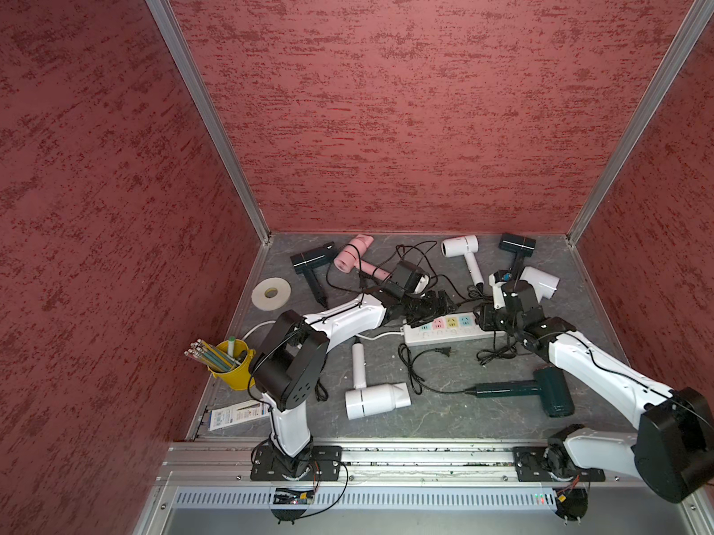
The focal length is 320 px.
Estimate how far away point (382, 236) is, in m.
1.225
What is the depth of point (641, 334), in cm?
92.0
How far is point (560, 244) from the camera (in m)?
1.215
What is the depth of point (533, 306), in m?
0.660
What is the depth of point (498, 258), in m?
1.173
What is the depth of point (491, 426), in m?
0.813
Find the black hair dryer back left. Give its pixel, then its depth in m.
(306, 262), 1.074 m
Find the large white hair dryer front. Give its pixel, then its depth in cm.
(365, 399), 77.8 cm
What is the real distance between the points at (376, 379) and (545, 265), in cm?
71.4
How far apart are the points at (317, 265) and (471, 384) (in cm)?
61.6
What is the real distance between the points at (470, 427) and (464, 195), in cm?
72.1
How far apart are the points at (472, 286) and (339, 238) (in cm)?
52.3
